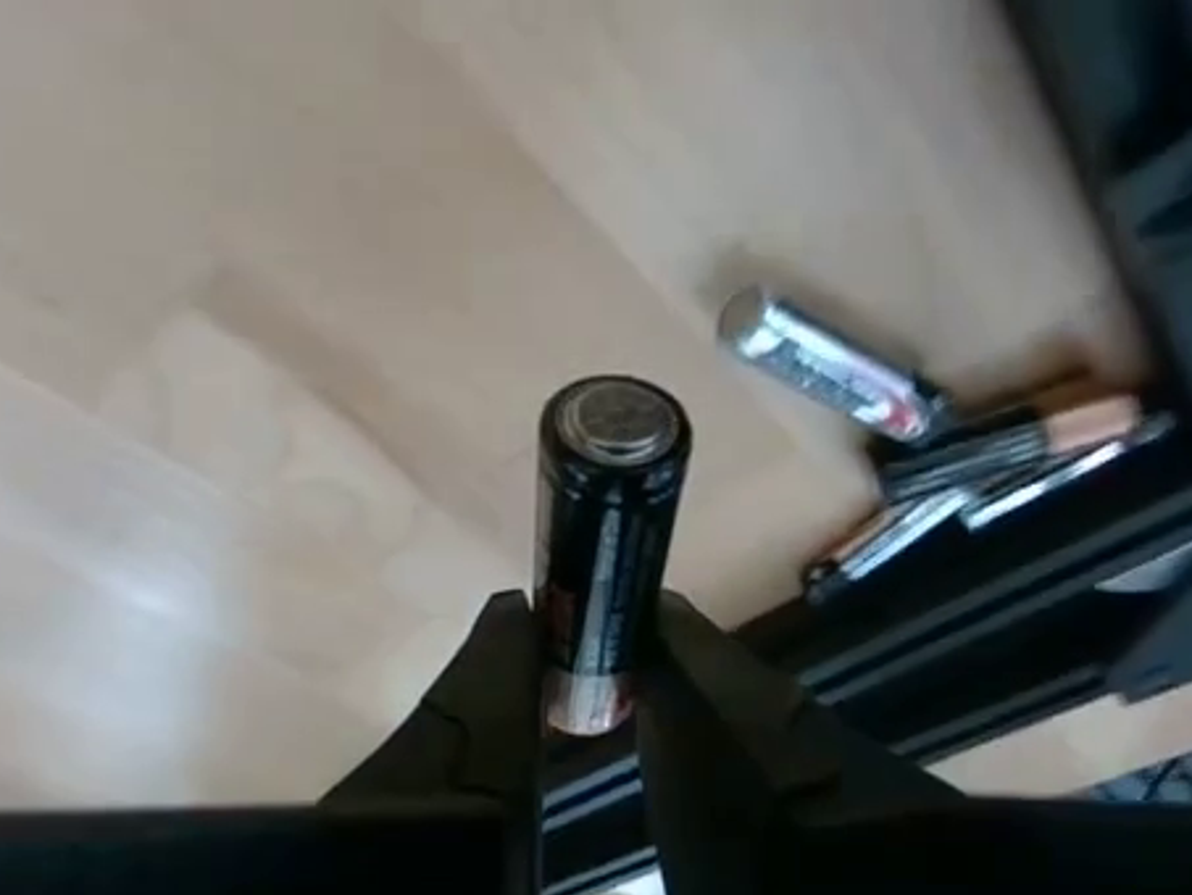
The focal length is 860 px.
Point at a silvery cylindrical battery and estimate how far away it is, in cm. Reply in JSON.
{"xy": [777, 338], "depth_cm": 14.5}
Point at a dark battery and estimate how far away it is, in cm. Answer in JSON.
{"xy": [614, 422], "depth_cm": 8.2}
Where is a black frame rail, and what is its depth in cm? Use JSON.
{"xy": [959, 654], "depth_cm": 21.1}
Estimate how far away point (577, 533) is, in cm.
8.4
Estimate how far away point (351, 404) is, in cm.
16.3
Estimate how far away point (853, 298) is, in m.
0.151
